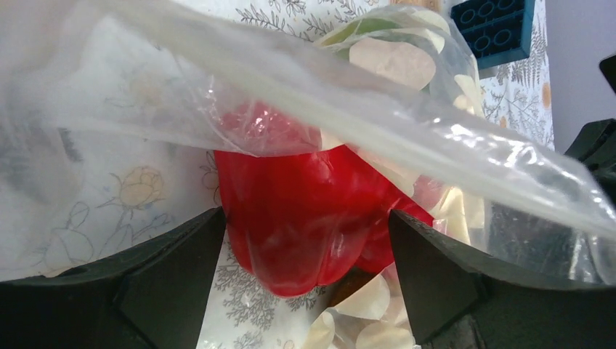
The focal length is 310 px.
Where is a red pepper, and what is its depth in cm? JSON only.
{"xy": [309, 203], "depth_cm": 12.5}
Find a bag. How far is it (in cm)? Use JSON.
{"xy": [129, 73], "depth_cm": 13.4}
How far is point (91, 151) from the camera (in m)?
0.13
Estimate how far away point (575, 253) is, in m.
0.18
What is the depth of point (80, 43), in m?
0.12
